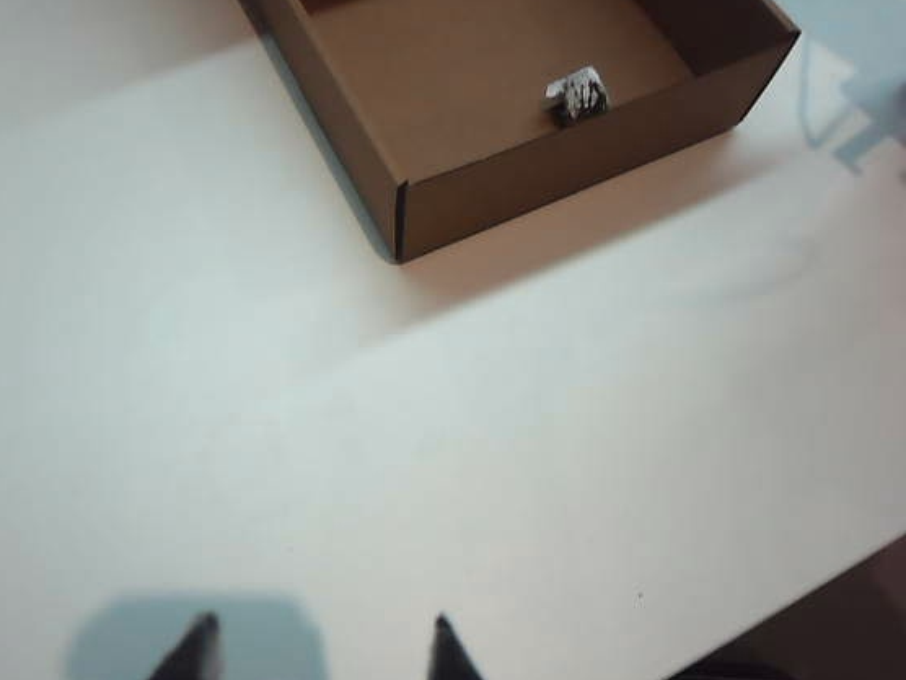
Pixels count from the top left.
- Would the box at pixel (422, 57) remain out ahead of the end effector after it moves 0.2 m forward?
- yep
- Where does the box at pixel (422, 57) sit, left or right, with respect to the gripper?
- right
